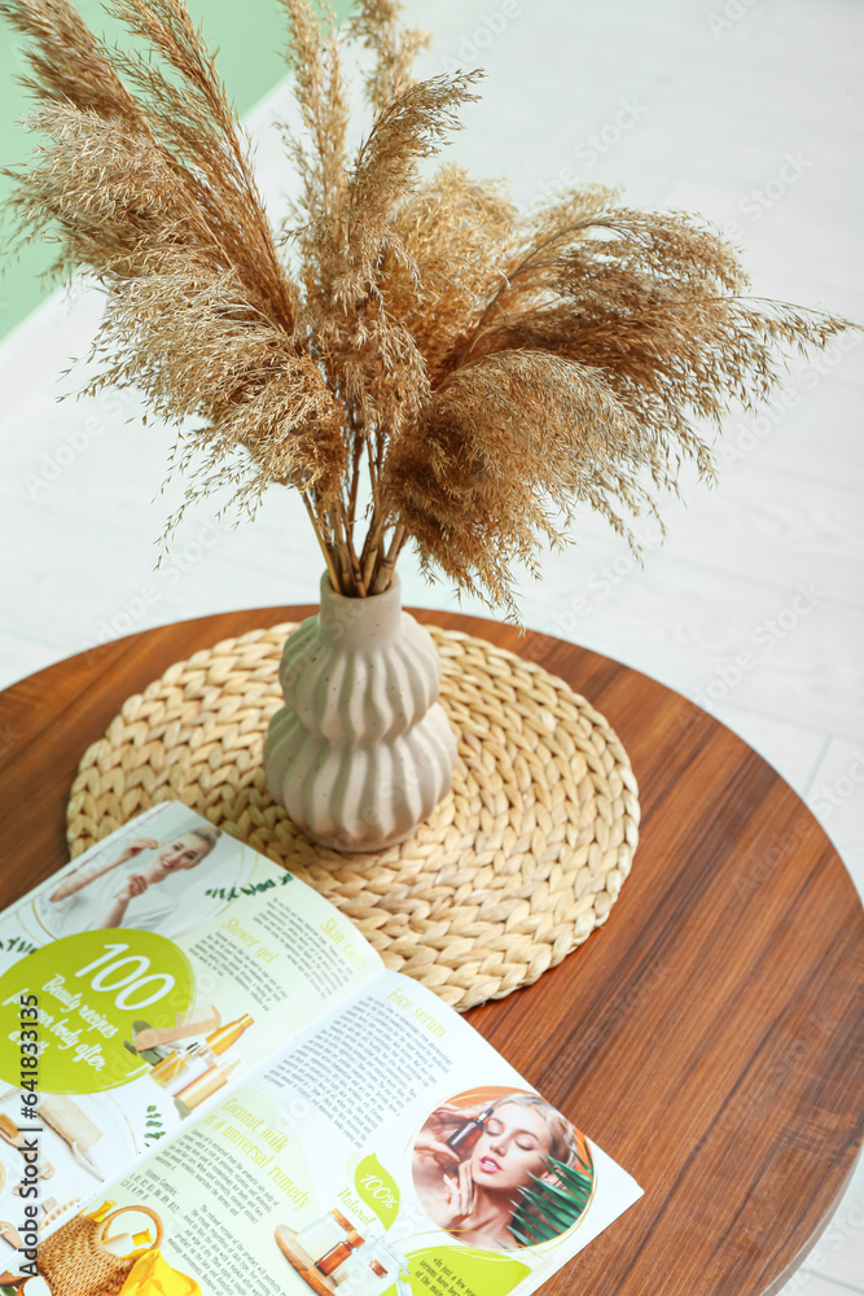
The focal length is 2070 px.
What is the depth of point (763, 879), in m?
1.287
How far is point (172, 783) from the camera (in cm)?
134.1
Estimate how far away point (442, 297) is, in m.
1.134
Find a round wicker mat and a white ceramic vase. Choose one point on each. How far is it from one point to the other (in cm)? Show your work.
Round wicker mat: at (456, 861), depth ≈ 130.2 cm
White ceramic vase: at (360, 723), depth ≈ 123.8 cm
Difference in the image plane ≈ 10.6 cm
Depth difference = 130.2 - 123.8 = 6.4 cm
Total distance = √(difference in the image plane² + depth difference²) = √(10.6² + 6.4²) = 12.4 cm
